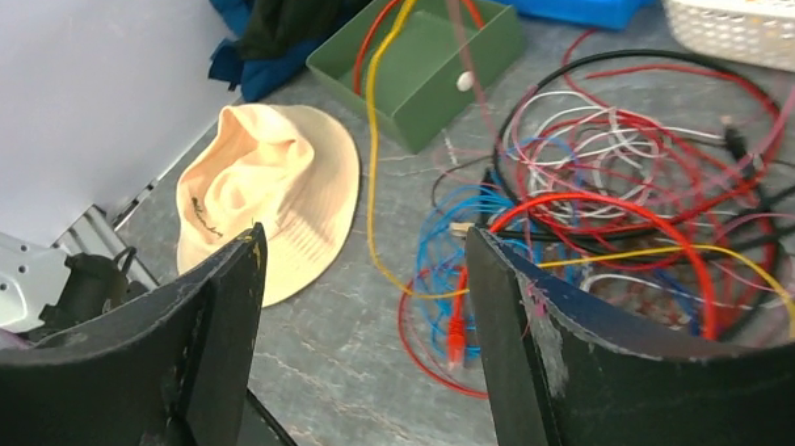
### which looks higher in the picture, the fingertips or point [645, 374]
the fingertips

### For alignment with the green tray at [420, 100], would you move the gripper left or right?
right

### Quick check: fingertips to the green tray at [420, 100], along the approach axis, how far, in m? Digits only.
0.32

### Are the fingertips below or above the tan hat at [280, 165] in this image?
below

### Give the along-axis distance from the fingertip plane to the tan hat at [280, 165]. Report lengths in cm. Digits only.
29

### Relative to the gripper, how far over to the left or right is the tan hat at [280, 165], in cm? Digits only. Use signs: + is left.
+10

